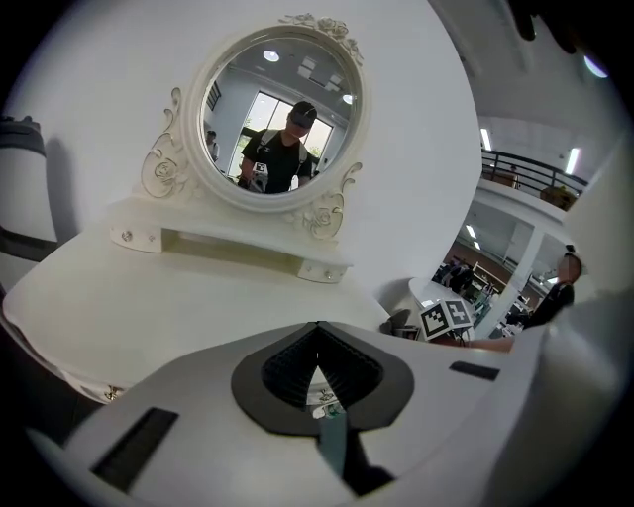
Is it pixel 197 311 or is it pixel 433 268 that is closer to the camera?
pixel 197 311

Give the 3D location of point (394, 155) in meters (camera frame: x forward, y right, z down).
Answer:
(0.504, 0.319, -0.391)

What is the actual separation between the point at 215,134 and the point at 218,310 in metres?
0.475

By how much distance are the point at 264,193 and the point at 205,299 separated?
0.324 meters

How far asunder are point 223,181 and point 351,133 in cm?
42.6

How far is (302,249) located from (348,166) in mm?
311

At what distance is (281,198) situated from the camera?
0.431 meters

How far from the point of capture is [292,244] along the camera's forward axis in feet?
1.475

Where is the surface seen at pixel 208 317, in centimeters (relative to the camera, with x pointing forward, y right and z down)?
(22.3, -19.4, 11.8)

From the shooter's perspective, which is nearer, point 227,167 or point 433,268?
point 227,167

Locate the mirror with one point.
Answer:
(282,120)

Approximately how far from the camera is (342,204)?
0.514 meters

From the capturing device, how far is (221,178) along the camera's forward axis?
34.3 centimetres

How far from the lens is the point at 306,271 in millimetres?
456

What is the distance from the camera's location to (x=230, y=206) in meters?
0.390

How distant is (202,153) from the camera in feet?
0.949

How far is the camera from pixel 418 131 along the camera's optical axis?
18.53 inches

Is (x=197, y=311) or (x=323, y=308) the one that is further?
(x=323, y=308)
